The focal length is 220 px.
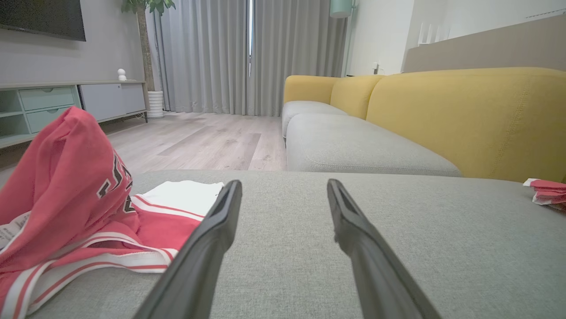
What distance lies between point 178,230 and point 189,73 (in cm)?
382.5

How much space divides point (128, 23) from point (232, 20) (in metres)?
1.388

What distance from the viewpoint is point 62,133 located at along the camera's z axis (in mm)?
192

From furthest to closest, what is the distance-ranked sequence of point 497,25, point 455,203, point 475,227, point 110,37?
point 110,37
point 497,25
point 455,203
point 475,227

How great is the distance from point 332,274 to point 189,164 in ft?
4.760

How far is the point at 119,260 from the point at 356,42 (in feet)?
10.952

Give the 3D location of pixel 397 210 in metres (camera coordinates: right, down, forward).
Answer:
(0.185, 0.067, 0.348)

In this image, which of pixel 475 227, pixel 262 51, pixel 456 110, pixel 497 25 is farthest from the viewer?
pixel 262 51

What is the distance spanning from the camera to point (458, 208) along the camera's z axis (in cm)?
36.3

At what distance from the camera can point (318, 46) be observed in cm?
336.1

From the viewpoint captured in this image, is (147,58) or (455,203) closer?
(455,203)

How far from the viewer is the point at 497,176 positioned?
0.675 m

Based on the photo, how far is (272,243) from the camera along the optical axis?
0.267 metres

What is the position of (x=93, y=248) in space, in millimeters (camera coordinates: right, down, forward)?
(-189, 79, 209)

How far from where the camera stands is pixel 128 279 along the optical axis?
0.702 ft

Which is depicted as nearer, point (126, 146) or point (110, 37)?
point (126, 146)

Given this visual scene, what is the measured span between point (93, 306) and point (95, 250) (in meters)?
0.051

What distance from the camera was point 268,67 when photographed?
3.453m

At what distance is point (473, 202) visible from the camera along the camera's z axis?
38.7 cm

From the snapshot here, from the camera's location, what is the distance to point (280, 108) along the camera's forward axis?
3674 millimetres

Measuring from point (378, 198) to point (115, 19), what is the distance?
348.2cm

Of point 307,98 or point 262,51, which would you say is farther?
point 262,51

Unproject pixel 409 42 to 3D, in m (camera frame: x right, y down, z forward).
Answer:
(1.008, -1.008, 1.679)
